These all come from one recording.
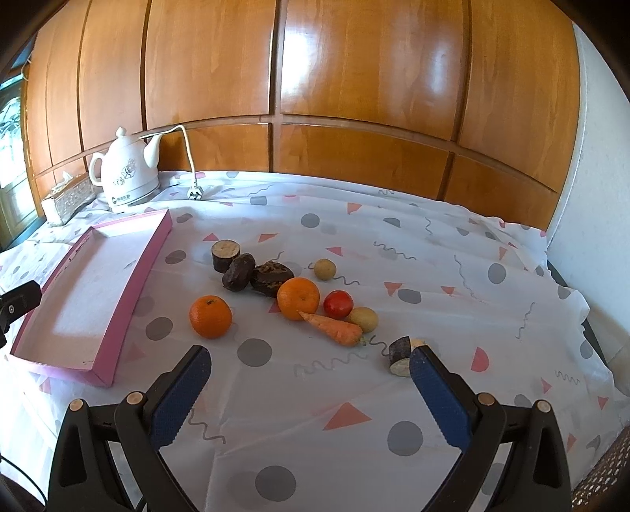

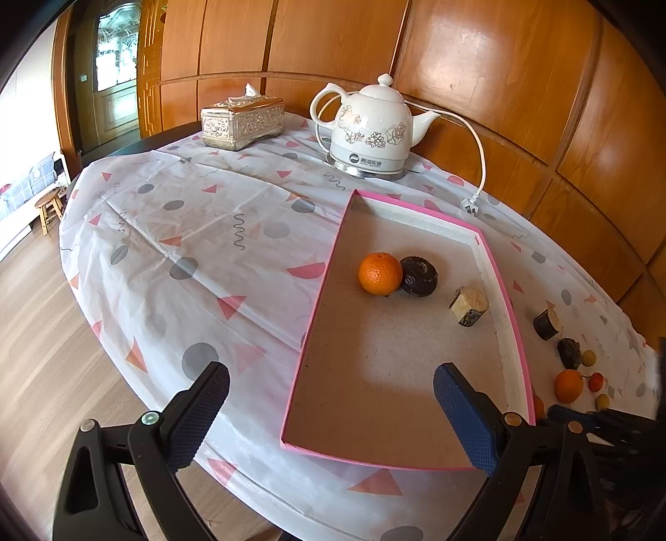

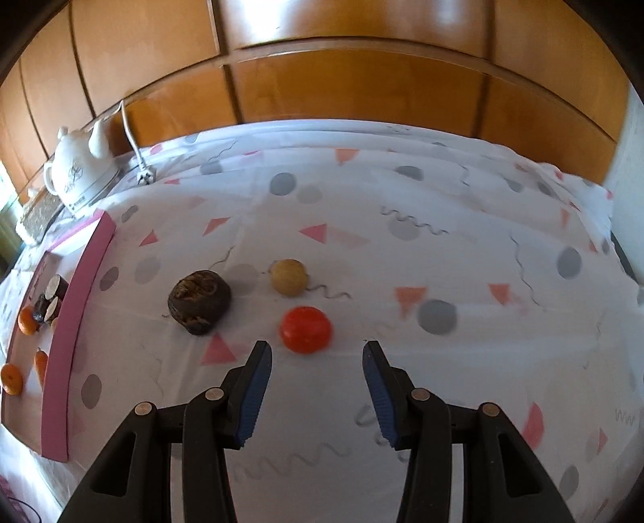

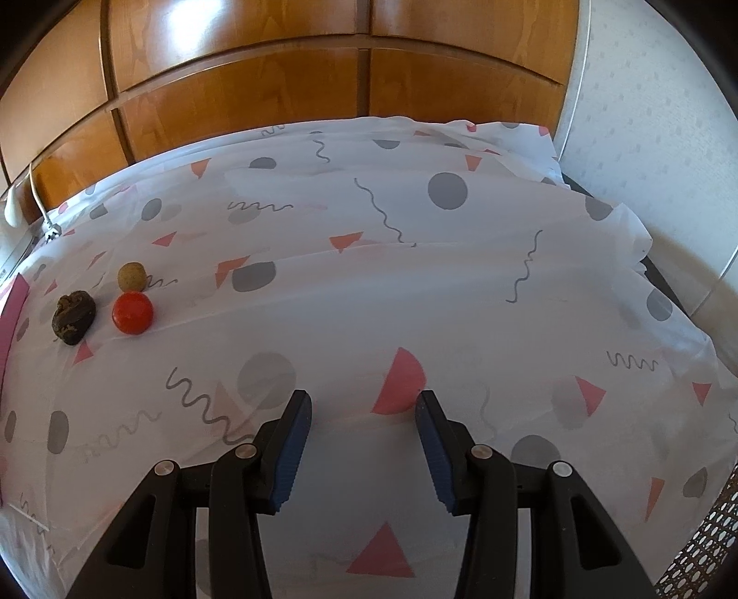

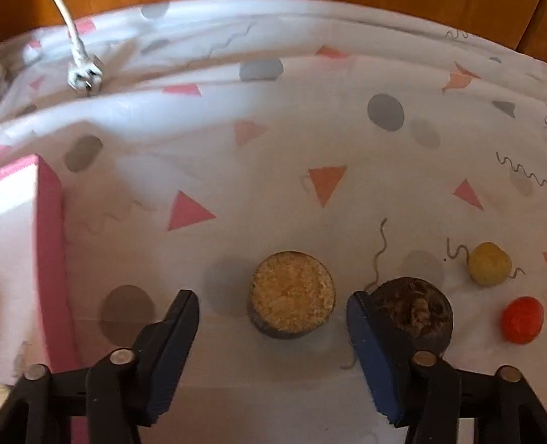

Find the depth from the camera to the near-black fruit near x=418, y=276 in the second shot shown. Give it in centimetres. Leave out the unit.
22.3
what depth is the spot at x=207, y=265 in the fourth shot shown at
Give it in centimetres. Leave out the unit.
18.3
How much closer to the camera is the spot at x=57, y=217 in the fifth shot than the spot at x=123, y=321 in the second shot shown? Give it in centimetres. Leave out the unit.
3.4
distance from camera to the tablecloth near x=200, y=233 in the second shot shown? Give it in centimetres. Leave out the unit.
25.5
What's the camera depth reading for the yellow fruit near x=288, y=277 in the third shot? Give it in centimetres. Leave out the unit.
16.3
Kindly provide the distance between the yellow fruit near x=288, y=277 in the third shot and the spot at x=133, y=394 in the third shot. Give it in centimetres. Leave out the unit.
14.5
